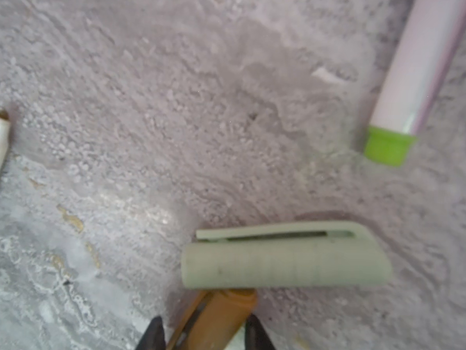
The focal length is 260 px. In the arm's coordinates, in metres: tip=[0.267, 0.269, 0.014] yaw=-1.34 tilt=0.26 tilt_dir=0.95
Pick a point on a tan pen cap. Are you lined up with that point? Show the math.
Tan pen cap: at (206, 342)
Going straight down, the gripper lands at: (199, 331)
Offset right in the image: about 0.003 m
Offset up in the image: about 0.003 m
Image right, in the arm's axes = (cos(yaw), sin(yaw)) = (cos(-1.34), sin(-1.34)) = (0.229, -0.973)
Image up, in the arm's axes = (-sin(yaw), cos(yaw)) = (0.973, 0.229)
Move = offset right * image right + offset up * image up = 0.003 * (0.229, -0.973) + 0.003 * (0.973, 0.229) = (0.004, -0.002) m
New position = tip + move = (0.267, 0.269) + (0.004, -0.002) = (0.271, 0.267) m
Length of the move = sqrt(0.004^2 + (-0.002)^2) = 0.004 m
Lined up (within 0.02 m)? 0.004 < 0.02, so yes
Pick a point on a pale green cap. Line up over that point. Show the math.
Pale green cap: at (283, 263)
Going straight down, the gripper lands at: (199, 331)
Offset right in the image: about 0.025 m
Offset up in the image: about 0.032 m
Image right, in the arm's axes = (cos(yaw), sin(yaw)) = (cos(-1.34), sin(-1.34)) = (0.229, -0.973)
Image up, in the arm's axes = (-sin(yaw), cos(yaw)) = (0.973, 0.229)
Move = offset right * image right + offset up * image up = 0.025 * (0.229, -0.973) + 0.032 * (0.973, 0.229) = (0.037, -0.017) m
New position = tip + move = (0.267, 0.269) + (0.037, -0.017) = (0.304, 0.252) m
Length of the move = sqrt(0.037^2 + (-0.017)^2) = 0.041 m
Lined up already (within 0.02 m)? 0.041 >= 0.02, so no
